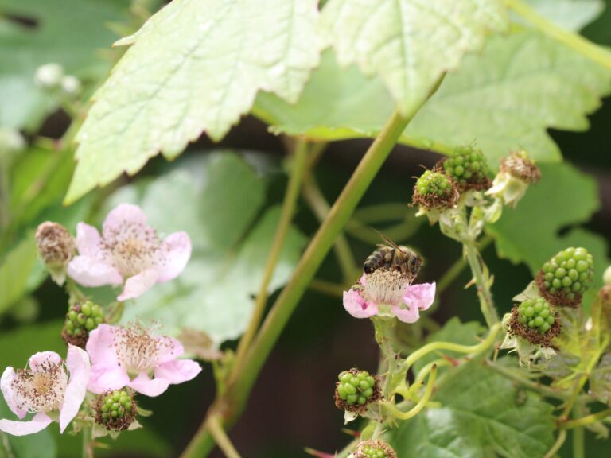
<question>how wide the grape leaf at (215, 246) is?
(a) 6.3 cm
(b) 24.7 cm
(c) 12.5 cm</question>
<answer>a</answer>
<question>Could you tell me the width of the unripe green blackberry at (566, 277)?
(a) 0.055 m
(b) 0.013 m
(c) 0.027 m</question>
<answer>b</answer>
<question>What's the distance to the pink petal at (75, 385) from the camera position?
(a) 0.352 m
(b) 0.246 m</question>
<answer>b</answer>
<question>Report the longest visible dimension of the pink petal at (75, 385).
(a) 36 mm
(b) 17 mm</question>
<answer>b</answer>
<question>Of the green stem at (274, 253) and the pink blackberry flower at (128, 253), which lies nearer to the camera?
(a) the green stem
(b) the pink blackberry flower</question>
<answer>b</answer>
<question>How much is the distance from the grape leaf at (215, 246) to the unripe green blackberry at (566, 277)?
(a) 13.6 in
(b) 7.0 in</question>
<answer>b</answer>
